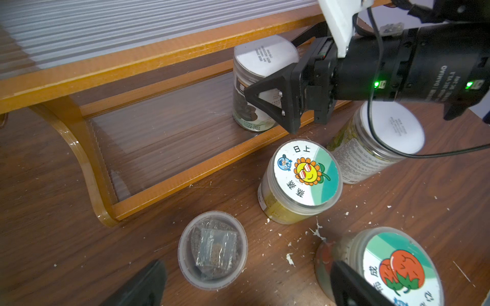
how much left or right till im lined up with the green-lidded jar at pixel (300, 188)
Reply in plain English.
The arm's lateral step to align the jaws with the green-lidded jar at pixel (300, 188) is 2.4 inches right.
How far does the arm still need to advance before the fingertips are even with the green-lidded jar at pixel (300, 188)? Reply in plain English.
In the pointing direction, the distance still to close between the jaws and the green-lidded jar at pixel (300, 188) is 3.7 inches.
